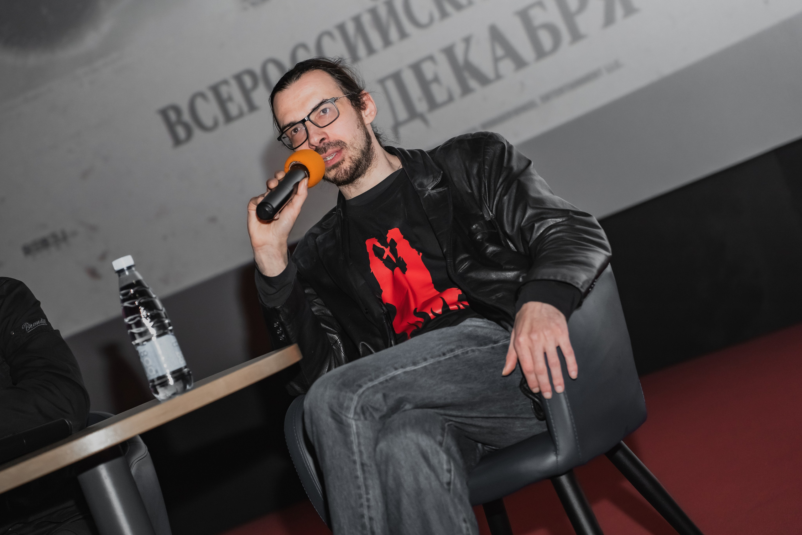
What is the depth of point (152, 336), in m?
2.458
